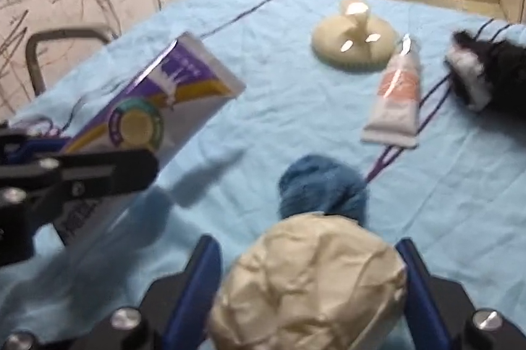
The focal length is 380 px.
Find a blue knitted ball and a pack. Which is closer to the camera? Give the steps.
Blue knitted ball: at (318, 187), depth ≈ 13.0 cm
Pack: at (170, 95), depth ≈ 16.1 cm
Compare the depths: 13.0 < 16.1
Closer: blue knitted ball
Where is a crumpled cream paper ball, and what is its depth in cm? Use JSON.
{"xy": [312, 311], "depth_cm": 8.3}
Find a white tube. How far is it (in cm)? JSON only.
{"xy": [398, 101], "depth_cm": 19.6}
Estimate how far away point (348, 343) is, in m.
0.083
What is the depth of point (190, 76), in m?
0.170
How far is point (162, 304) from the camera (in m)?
0.081
